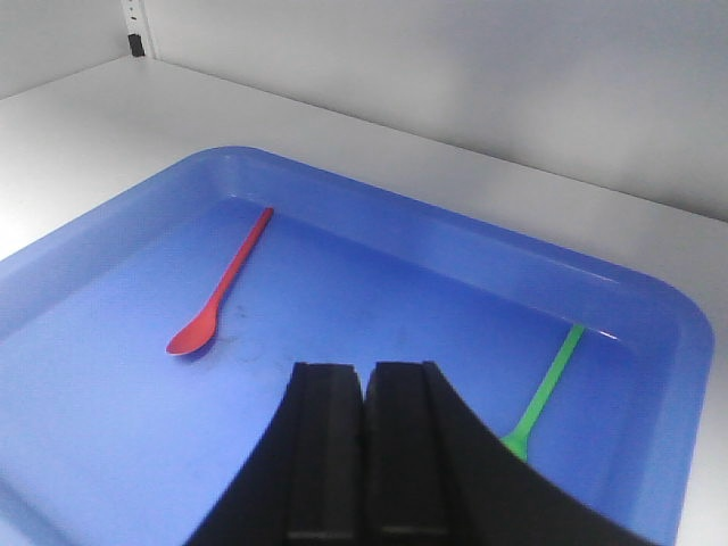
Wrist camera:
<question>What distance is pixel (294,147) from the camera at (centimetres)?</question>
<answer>Somewhere near 47.6 cm.</answer>
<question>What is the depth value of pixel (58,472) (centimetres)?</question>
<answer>23.5 cm.</answer>
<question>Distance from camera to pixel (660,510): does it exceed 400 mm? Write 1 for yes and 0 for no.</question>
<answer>0</answer>
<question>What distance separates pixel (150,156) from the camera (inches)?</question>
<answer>About 18.3 in.</answer>
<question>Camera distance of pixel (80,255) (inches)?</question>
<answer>12.6 in.</answer>
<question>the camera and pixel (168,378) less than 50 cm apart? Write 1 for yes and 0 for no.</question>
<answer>1</answer>
